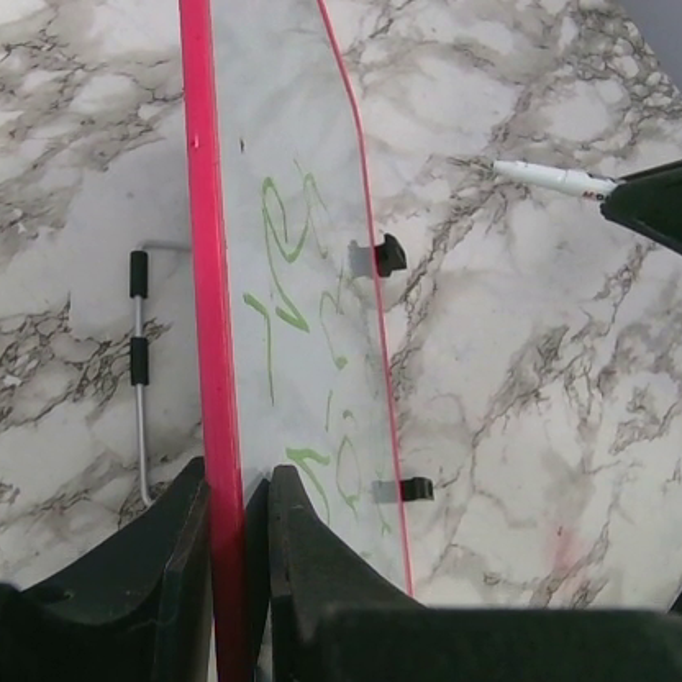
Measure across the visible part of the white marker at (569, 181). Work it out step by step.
True size ~ 4.8 cm
Opposite edges: (493, 165), (612, 190)
Size in pixels = sqrt((612 - 493)**2 + (190 - 165)**2) = 122 px
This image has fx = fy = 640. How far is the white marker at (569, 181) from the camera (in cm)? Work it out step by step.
Distance = focal length * true size / size in pixels = 640 * 4.8 / 122 = 25.2 cm
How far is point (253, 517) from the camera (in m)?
0.13
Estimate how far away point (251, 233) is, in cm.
15.9
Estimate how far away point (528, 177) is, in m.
0.27
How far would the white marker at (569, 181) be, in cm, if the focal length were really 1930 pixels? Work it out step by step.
Distance = focal length * true size / size in pixels = 1930 * 4.8 / 122 = 75.9 cm
